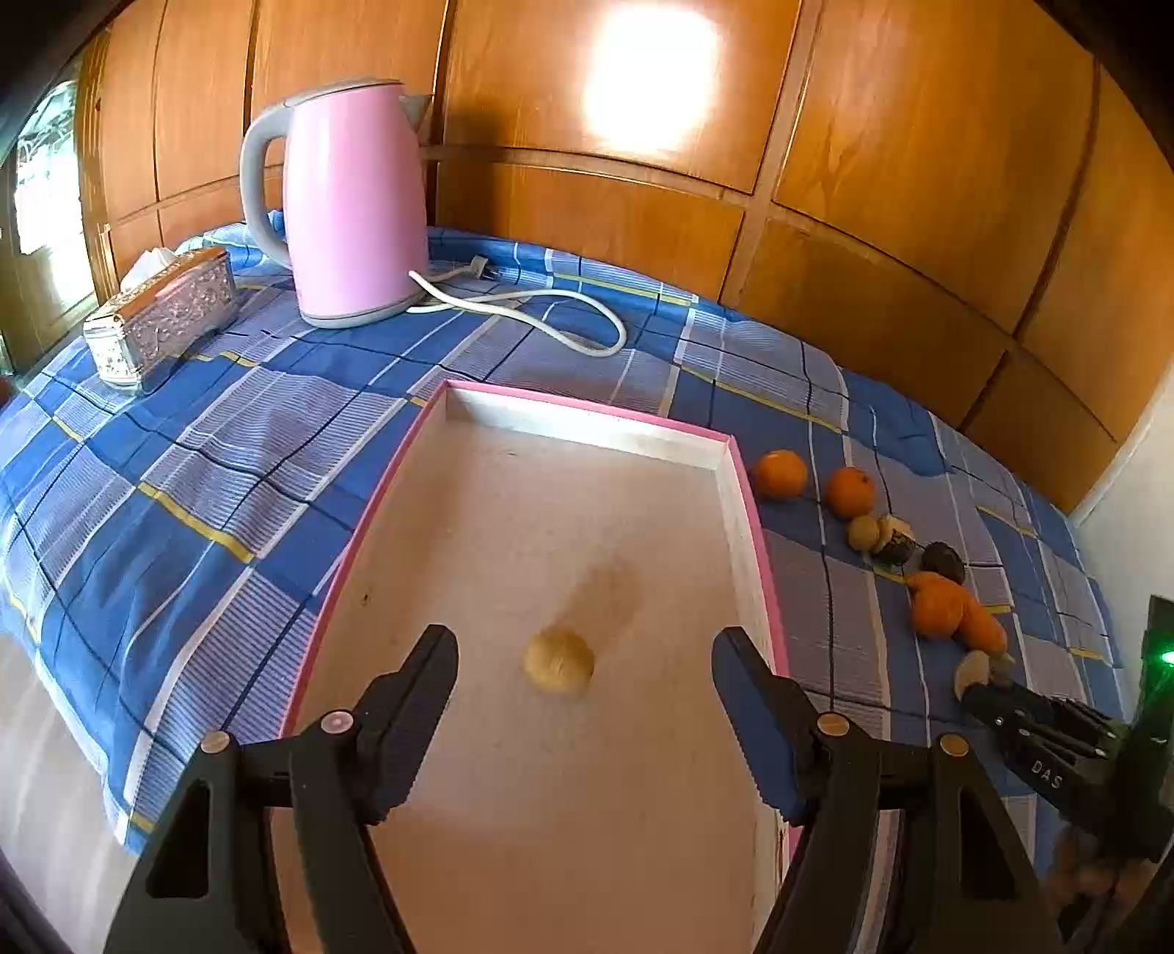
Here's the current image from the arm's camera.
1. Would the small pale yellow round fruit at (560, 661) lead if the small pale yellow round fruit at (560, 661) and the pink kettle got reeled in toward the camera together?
yes
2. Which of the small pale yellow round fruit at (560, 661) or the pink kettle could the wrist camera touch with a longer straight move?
the pink kettle
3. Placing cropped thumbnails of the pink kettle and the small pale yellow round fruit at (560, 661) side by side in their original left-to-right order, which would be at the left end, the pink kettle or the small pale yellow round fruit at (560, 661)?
the pink kettle
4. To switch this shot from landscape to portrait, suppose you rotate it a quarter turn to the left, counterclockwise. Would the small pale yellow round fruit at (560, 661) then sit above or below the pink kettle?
above
